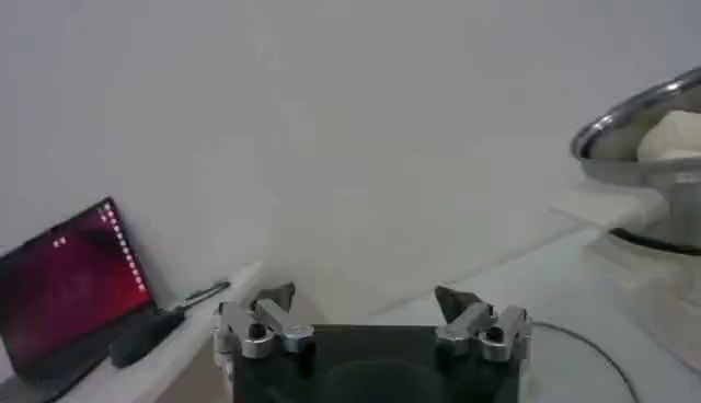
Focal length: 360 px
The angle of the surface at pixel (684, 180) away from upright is 3 degrees.
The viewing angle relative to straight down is 80 degrees.
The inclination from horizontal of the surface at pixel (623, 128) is 79 degrees.
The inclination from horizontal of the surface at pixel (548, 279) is 0 degrees.
